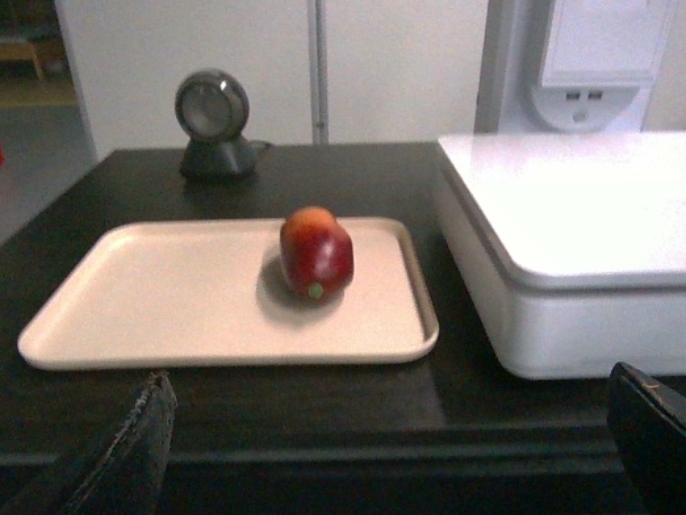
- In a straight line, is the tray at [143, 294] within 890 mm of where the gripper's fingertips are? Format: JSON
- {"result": true}
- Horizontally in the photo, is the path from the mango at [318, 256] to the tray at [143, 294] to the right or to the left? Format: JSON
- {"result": "left"}
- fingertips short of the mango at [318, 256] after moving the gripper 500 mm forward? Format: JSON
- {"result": false}
